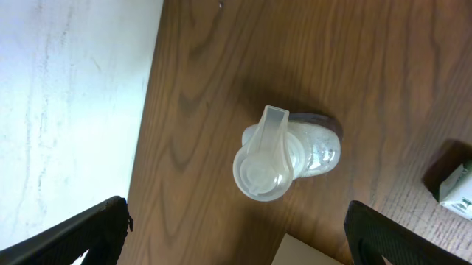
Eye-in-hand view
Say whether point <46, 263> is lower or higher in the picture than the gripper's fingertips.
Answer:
Point <46, 263> is lower in the picture.
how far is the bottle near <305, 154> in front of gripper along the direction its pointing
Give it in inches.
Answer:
Roughly 3.0 inches.
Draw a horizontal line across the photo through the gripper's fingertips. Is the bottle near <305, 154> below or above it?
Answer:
In the photo, the bottle near <305, 154> is above the gripper's fingertips.
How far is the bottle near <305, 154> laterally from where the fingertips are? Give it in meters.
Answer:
My estimate is 0.050 meters to the right.
